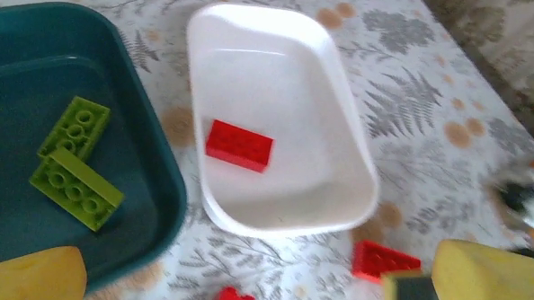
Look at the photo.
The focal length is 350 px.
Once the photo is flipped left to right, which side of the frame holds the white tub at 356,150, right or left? left
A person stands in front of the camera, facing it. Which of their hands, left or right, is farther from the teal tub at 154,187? left
